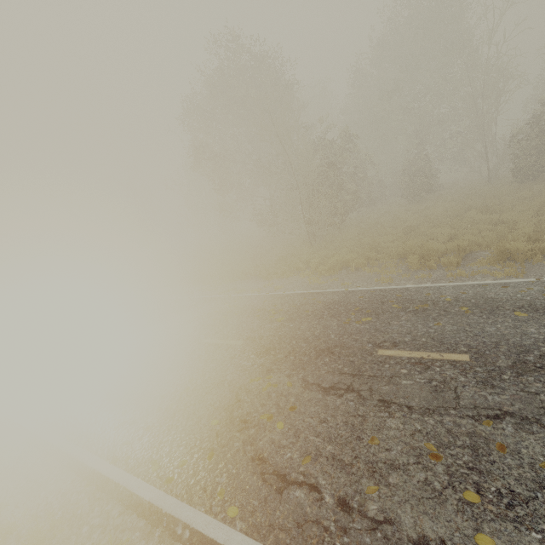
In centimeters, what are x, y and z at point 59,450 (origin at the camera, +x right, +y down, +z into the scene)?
(-427, 355, 545)

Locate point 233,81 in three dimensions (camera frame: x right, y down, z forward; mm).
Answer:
(-2726, -13450, 19172)

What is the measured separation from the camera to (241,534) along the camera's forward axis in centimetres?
321

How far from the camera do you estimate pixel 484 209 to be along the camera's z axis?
45.5 ft

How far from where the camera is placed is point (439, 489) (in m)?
3.06

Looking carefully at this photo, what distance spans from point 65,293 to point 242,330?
26.1 meters

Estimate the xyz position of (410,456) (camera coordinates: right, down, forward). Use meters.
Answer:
(1.75, 2.34, 3.47)

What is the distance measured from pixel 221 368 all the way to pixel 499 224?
41.0 feet

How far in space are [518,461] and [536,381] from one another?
57.4 inches

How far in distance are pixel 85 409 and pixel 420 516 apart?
7.00m

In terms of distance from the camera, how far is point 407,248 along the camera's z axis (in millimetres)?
11000

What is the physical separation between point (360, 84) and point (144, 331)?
29.0m

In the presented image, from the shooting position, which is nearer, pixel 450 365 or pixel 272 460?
pixel 272 460

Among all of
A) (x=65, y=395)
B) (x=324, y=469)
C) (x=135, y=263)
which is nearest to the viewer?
(x=324, y=469)

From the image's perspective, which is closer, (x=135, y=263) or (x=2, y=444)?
(x=2, y=444)

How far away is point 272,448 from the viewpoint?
4121 mm

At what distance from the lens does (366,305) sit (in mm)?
7672

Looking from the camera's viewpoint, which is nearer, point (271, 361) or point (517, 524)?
point (517, 524)

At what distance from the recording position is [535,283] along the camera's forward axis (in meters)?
6.62

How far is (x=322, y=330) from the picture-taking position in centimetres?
689

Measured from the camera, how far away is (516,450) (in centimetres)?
320

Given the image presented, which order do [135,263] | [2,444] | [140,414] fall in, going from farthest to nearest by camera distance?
[135,263] > [2,444] > [140,414]

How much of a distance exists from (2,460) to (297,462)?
6.55m
